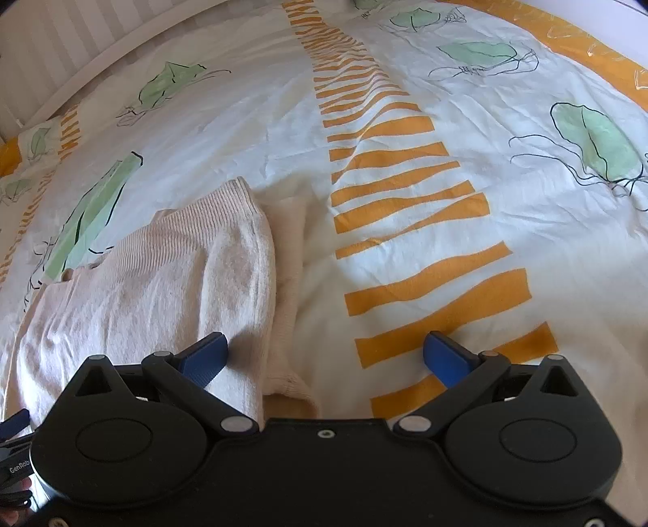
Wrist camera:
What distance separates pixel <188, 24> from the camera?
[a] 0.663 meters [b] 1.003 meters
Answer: a
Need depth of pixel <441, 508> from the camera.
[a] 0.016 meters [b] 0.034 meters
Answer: b
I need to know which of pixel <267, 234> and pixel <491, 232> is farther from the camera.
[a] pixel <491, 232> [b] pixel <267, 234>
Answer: b
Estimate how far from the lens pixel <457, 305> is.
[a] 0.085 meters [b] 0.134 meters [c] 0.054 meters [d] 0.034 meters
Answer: b
